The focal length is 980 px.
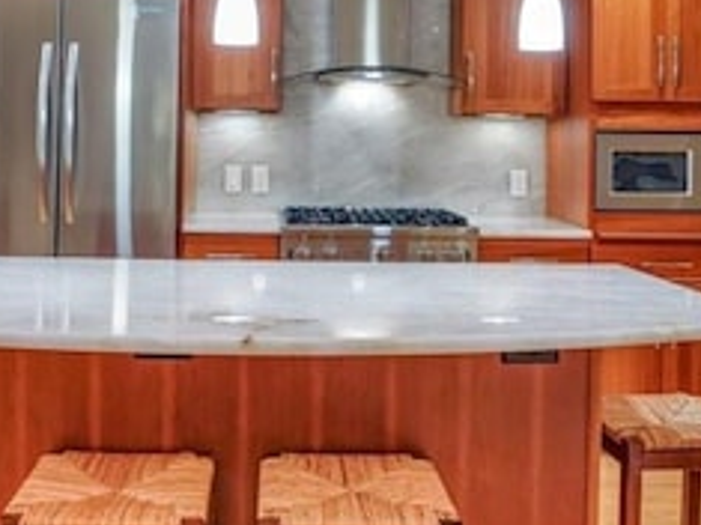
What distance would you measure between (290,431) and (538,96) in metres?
2.56

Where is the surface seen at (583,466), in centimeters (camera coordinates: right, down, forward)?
(48, 42, 218)

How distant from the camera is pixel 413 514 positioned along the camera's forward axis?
1775mm

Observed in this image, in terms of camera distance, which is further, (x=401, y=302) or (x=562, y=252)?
(x=562, y=252)

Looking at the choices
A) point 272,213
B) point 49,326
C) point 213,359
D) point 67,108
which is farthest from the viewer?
point 272,213

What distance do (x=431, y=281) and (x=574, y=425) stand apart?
0.46m

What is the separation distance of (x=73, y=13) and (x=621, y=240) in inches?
92.2

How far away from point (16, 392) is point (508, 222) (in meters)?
2.67

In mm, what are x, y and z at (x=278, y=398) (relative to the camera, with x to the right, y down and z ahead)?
(-155, 276, 2100)

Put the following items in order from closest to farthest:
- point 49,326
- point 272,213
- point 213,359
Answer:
1. point 49,326
2. point 213,359
3. point 272,213

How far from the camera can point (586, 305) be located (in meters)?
2.11

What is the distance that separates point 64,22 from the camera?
3666mm

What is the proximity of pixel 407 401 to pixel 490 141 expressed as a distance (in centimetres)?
264

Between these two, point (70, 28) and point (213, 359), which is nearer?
point (213, 359)

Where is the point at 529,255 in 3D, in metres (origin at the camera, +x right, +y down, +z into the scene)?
(0.69, -0.04, 3.95)

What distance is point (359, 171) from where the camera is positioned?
14.9 feet

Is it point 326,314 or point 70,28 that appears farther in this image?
point 70,28

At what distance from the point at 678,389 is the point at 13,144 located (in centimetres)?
271

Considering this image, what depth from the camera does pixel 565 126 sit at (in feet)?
14.2

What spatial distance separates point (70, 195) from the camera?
3.69 metres

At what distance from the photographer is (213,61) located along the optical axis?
4.12 m

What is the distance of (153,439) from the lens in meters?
2.08

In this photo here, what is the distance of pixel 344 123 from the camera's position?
14.8 feet
